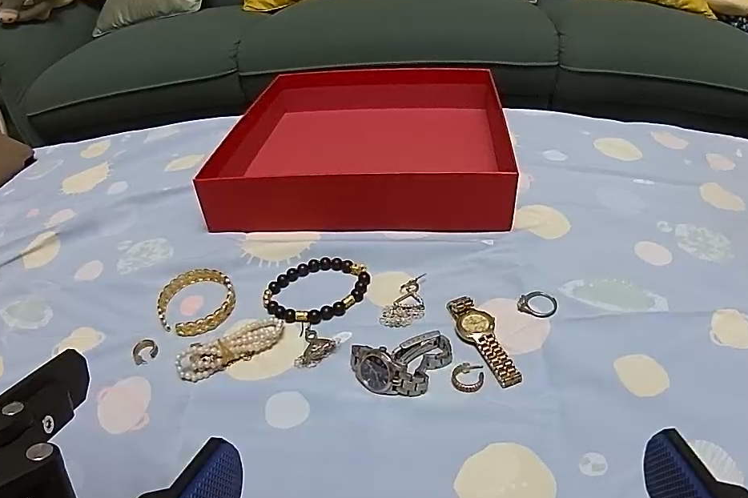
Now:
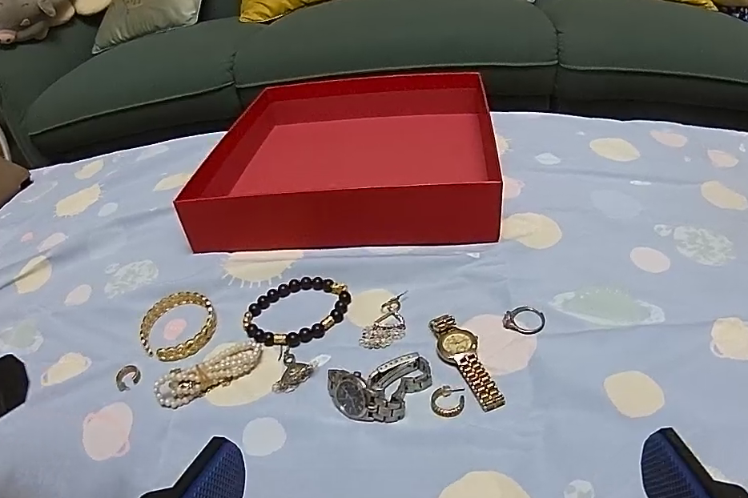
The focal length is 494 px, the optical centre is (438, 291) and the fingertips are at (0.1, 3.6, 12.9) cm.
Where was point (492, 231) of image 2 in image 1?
[505, 220]
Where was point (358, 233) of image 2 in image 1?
[375, 217]
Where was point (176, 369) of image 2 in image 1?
[197, 343]
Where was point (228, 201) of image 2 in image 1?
[245, 182]
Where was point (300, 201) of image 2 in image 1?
[317, 184]
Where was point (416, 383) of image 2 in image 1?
[437, 359]
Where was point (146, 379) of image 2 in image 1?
[165, 353]
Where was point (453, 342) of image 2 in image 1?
[471, 322]
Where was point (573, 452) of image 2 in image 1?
[587, 429]
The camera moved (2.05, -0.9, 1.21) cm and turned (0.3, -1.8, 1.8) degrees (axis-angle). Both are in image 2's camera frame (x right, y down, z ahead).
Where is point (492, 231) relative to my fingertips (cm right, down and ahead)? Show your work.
In image 1: (505, 220)
Lens distortion: small
Without the rotation = (505, 220) rotated by (-0.3, 1.8, -1.8) degrees = (519, 220)
Shift in x = 519 - 492 = 27 px
Pixels from centre = 519 - 438 = 81 px
Depth = (focal length · move right - pixels from centre · move ahead) / shift = (494 · 2.05 - 81 · 1.21) / 27 = (1012.7 - 98.01) / 27 = 914.69 / 27 = 33.9 cm
Right of the camera = (x - centre x) · depth / focal length = (492 - 438) · 33.9 / 494 = 3.7 cm
Down from the camera = (y - centre y) · depth / focal length = (231 - 291) · 33.9 / 494 = -4.1 cm
From the fingertips = (right, down, depth) - fingertips = (3.7, -4.1, 33.9) - (0.1, 3.6, 12.9) = (3.6, -7.7, 21.0) cm
Between the fingers? no
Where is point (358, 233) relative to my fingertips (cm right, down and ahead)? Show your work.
In image 1: (375, 217)
Lens distortion: small
Without the rotation = (375, 217) rotated by (-0.3, 1.8, -1.8) degrees = (389, 222)
Shift in x = 389 - 358 = 31 px
Pixels from centre = 389 - 438 = -49 px
Depth = (focal length · move right - pixels from centre · move ahead) / shift = (494 · 2.05 - (-49) · 1.21) / 31 = (1012.7 - (-59.29)) / 31 = 1071.99 / 31 = 34.6 cm
Right of the camera = (x - centre x) · depth / focal length = (358 - 438) · 34.6 / 494 = -5.6 cm
Down from the camera = (y - centre y) · depth / focal length = (233 - 291) · 34.6 / 494 = -4.1 cm
From the fingertips = (right, down, depth) - fingertips = (-5.6, -4.1, 34.6) - (0.1, 3.6, 12.9) = (-5.7, -7.7, 21.7) cm
Between the fingers? no
